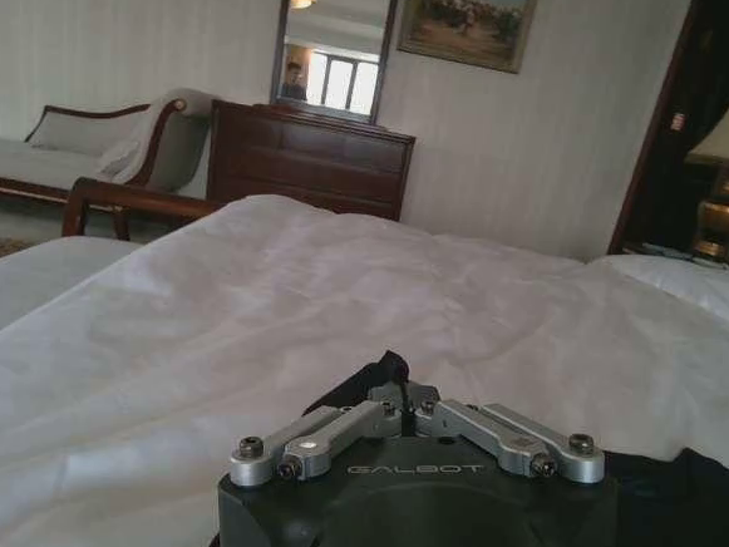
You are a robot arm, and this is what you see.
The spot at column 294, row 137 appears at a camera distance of 2.85 m.
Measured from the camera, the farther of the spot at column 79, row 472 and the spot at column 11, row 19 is the spot at column 11, row 19.
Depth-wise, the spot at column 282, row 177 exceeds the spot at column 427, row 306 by 2.13 m.
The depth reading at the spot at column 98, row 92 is 3.22 m.
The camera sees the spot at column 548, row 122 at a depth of 3.29 m.
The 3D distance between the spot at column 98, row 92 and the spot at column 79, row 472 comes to 3.54 m.
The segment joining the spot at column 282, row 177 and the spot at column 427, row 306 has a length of 2.29 m.
